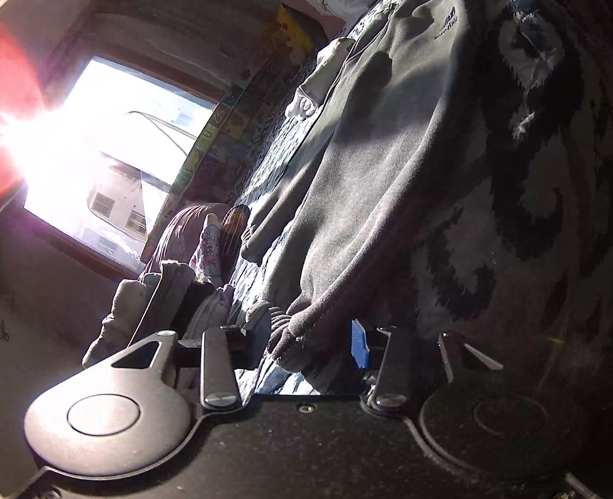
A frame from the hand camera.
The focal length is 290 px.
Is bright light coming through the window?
Yes, bright sunlight is shining in through the window.
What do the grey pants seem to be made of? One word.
Fabric
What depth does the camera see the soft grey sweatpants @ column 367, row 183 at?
Depth: 204 millimeters.
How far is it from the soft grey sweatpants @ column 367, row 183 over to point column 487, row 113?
roughly 101 millimeters
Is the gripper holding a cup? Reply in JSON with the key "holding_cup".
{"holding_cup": false}
